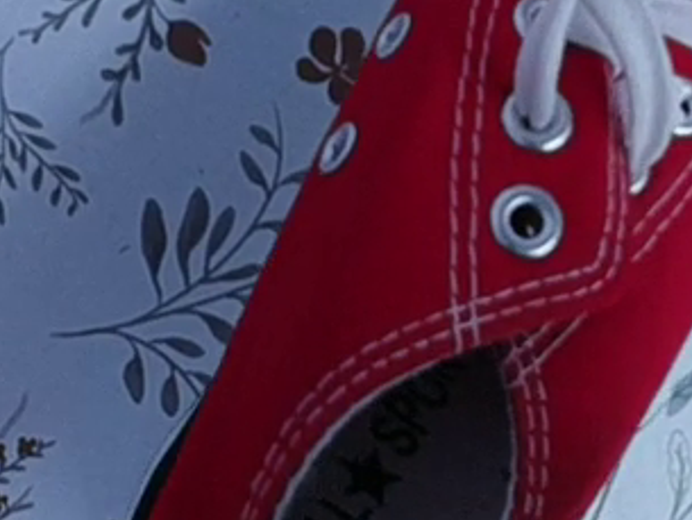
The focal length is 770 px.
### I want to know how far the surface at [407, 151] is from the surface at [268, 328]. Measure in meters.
Around 0.030 m

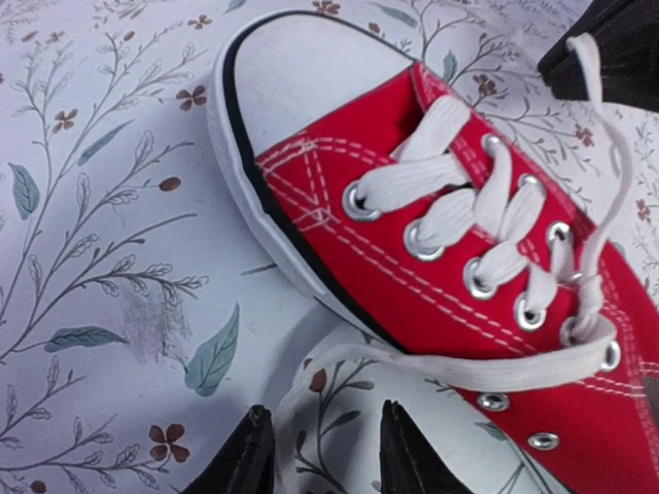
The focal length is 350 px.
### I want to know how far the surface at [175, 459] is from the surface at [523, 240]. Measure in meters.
Around 0.122 m

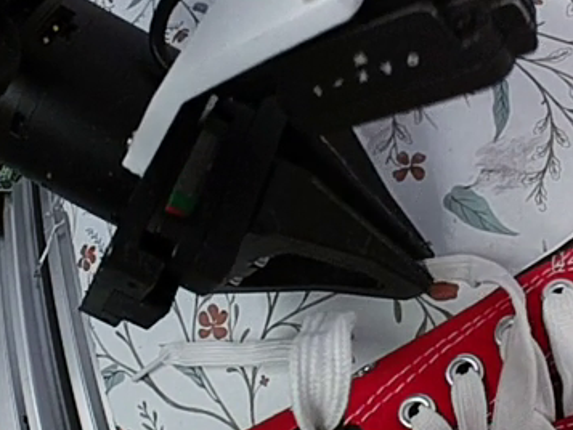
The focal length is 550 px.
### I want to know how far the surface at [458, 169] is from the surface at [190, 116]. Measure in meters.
Around 0.119 m

